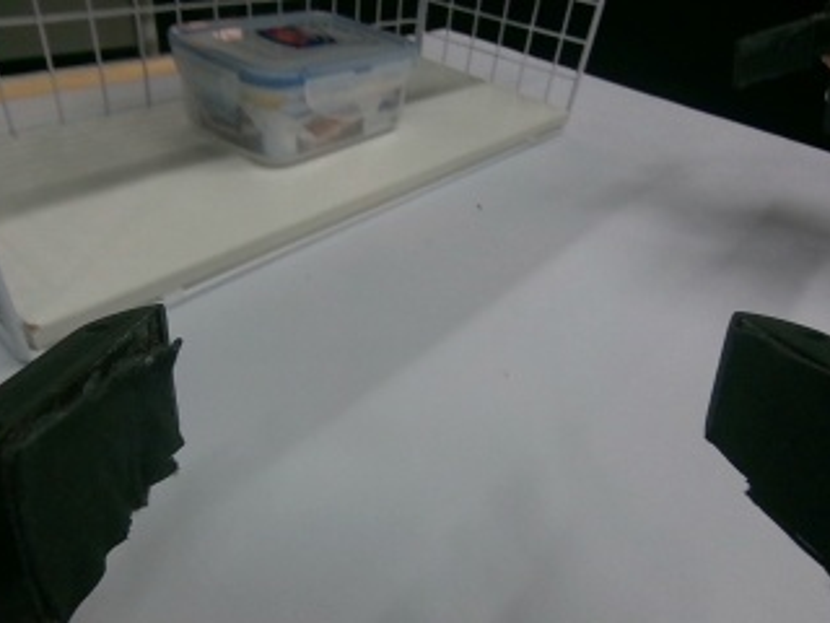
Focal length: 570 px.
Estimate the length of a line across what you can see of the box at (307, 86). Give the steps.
True size ≈ 12.2 cm
Opposite edges: (186, 99), (405, 77)
Apparent size = sqrt((405 - 186)^2 + (99 - 77)^2) = 220 px
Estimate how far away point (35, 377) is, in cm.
6.8
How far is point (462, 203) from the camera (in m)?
0.324
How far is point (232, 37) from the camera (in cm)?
29.5
